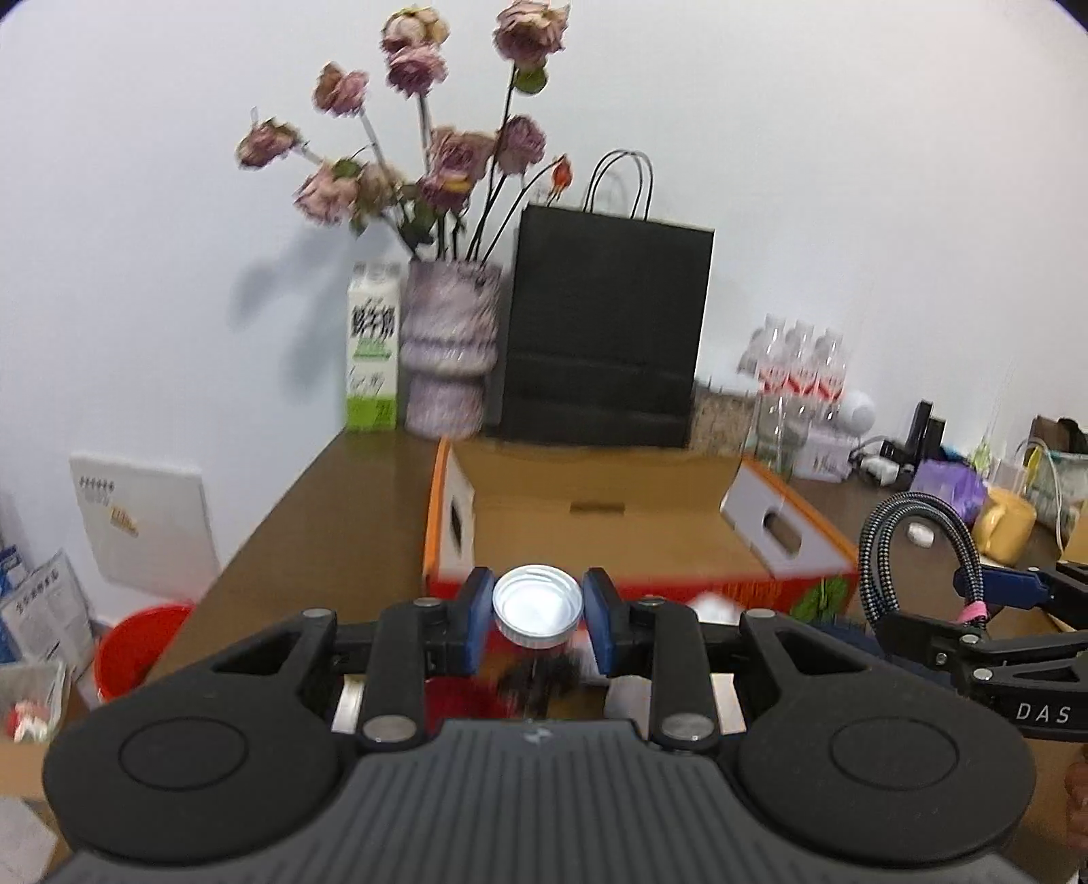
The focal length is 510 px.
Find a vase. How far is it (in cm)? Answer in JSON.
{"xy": [451, 299], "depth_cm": 61.6}
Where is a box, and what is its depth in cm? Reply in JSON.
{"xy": [678, 526], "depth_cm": 51.8}
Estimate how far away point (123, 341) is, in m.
0.718
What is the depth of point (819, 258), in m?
0.720
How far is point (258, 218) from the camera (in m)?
0.668
